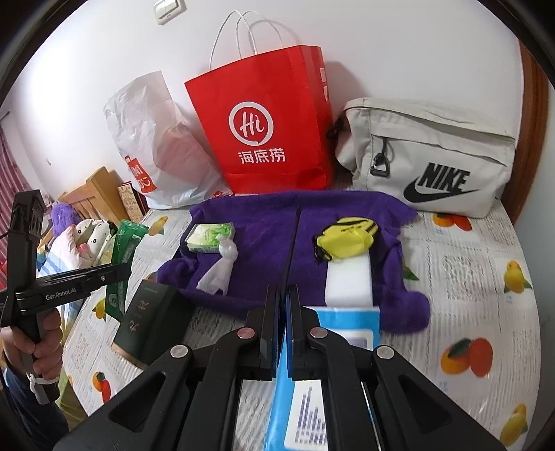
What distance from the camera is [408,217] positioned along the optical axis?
0.974 ft

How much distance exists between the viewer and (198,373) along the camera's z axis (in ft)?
0.206

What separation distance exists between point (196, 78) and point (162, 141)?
5.55 inches

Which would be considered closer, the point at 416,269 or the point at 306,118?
the point at 416,269

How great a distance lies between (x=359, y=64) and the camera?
28.8 centimetres

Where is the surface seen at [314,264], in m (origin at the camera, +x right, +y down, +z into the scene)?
(0.045, 0.040, 0.293)

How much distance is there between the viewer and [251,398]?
0.621 feet

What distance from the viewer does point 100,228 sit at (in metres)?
0.938

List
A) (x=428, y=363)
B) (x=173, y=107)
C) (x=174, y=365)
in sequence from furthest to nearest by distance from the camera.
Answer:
(x=173, y=107)
(x=428, y=363)
(x=174, y=365)

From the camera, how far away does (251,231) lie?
1.198 feet

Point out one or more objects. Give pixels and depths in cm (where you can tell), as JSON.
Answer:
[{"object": "grey Nike bag", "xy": [434, 160], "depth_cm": 24.7}, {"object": "white knotted bag", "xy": [220, 271], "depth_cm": 29.2}, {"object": "thin black card", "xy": [293, 243]}, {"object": "towel", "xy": [264, 236], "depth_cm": 34.9}, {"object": "green tissue pack", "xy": [210, 238], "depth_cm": 33.9}, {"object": "white block", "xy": [349, 281], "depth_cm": 21.9}]

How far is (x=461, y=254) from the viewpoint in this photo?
0.243m

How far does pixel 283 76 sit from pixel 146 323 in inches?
15.22

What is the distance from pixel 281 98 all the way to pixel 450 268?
358mm

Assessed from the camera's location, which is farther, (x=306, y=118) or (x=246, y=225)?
(x=246, y=225)

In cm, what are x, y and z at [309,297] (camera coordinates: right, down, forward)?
(3.4, 7.6, 25.8)

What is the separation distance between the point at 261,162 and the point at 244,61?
0.628 ft

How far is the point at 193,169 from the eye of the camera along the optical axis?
41.9 centimetres
